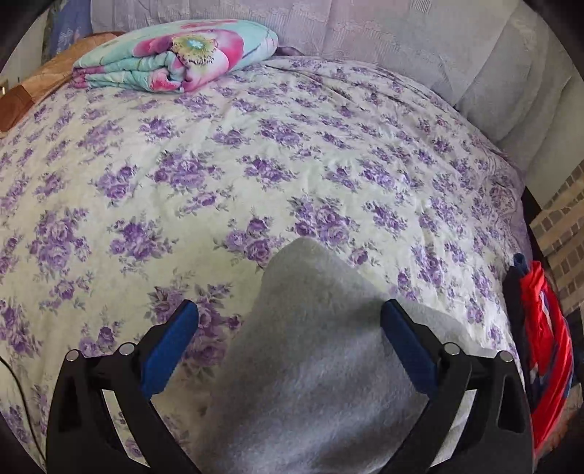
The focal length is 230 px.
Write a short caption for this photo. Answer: A gripper reaches for a rumpled grey cloth on a flowery bed.
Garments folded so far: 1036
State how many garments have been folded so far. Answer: 1036 garments
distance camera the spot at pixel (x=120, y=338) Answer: approx. 11.7cm
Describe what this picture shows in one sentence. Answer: A gripper with two black and blue fingers is over a crumpled grey cloth on a bed with a floral sheet, with a colourful folded fabric near the far edge.
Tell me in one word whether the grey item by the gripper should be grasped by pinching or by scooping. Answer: Pinching
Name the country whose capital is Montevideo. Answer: Uruguay
